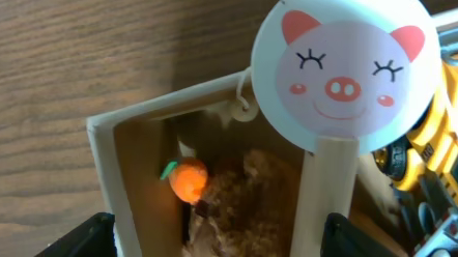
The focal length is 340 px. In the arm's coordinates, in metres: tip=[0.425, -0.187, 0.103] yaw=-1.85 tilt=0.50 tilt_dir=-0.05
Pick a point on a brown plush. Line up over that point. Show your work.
Brown plush: at (244, 215)
Going straight down, the gripper lands at: (224, 195)
Gap right in the image ≈ 0.008 m
Gap up in the image ≈ -0.007 m
Image right, in the arm's axes = (cos(yaw), sin(yaw)) = (cos(-1.85), sin(-1.85)) = (-0.276, -0.961)
Image up, in the arm's axes = (-sin(yaw), cos(yaw)) = (0.961, -0.276)
Move = gap right × image right + gap up × image up = 0.008 × (-0.276, -0.961) + (-0.007) × (0.961, -0.276) = (-0.009, -0.006) m
Goal = tip + move = (0.425, -0.187) + (-0.009, -0.006) = (0.416, -0.193) m
Distance to move = √((-0.009)² + (-0.006)²) = 0.011 m
Already lined up (within 0.02 m)? 0.011 < 0.02, so yes
